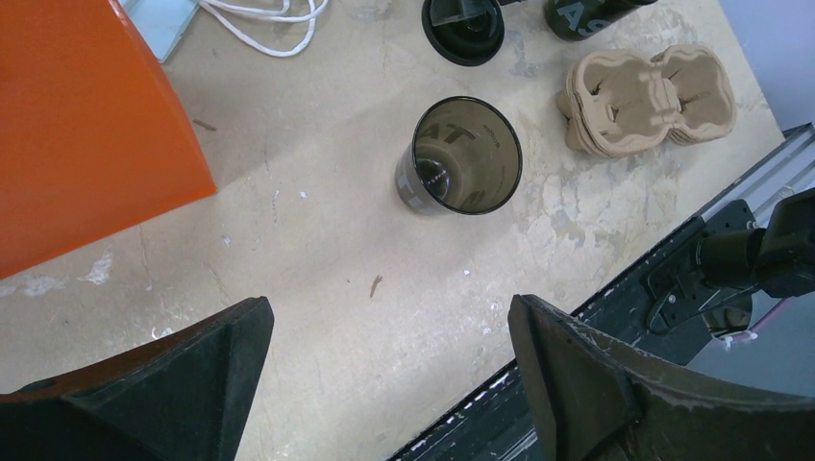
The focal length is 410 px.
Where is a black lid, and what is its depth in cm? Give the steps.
Location: (468, 38)
Endpoints: (425, 33), (504, 33)
Span in the image = 504 − 425 = 79 px
Physical span ≈ 8.1 cm
Distance from the camera = focal length × physical span ÷ span in the image = 410 × 8.1 ÷ 79 = 42.0 cm
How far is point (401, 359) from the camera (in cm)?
36.3
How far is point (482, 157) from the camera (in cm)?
34.8
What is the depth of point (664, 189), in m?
0.49
